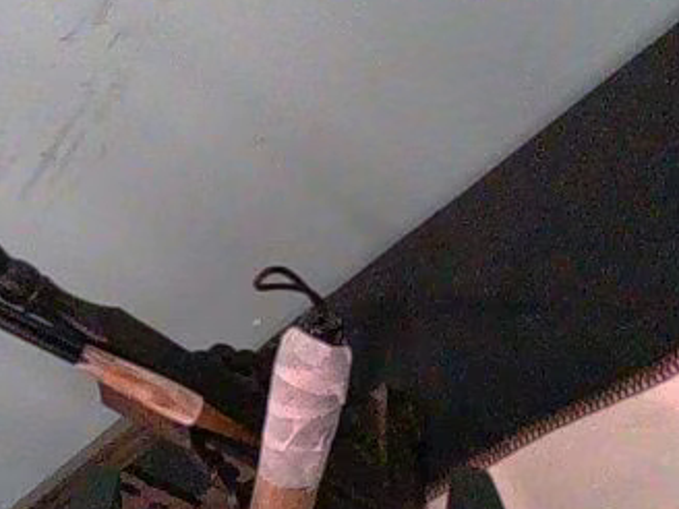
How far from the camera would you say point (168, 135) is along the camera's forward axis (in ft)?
1.24

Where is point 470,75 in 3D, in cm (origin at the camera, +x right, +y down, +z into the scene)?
(5.6, -7.7, 35.6)

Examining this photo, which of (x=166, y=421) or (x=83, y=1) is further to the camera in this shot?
(x=83, y=1)

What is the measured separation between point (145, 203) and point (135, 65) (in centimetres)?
8.0

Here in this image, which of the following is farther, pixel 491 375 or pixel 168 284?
pixel 168 284

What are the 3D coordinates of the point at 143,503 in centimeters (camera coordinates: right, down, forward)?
(-7.1, 9.1, 29.2)

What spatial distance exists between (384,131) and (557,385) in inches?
5.87

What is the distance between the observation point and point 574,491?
0.814 feet

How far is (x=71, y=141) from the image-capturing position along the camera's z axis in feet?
1.26

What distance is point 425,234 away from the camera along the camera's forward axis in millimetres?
393

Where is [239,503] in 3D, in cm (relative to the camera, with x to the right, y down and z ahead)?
(-3.0, 7.3, 23.9)

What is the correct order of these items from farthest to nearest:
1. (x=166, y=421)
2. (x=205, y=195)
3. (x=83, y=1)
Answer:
(x=205, y=195), (x=83, y=1), (x=166, y=421)

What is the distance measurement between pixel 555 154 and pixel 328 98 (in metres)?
0.10

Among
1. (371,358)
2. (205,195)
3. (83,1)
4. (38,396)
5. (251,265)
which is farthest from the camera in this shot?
(38,396)

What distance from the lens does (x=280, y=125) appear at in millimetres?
375

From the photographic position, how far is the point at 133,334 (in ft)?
0.77

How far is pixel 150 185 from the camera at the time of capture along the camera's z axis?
0.40 meters

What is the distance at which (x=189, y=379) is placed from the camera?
0.781ft

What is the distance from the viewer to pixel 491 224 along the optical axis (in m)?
0.35

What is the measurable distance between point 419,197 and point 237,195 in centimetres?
8.9

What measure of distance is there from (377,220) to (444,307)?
0.08 metres

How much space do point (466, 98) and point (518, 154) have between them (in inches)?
1.32
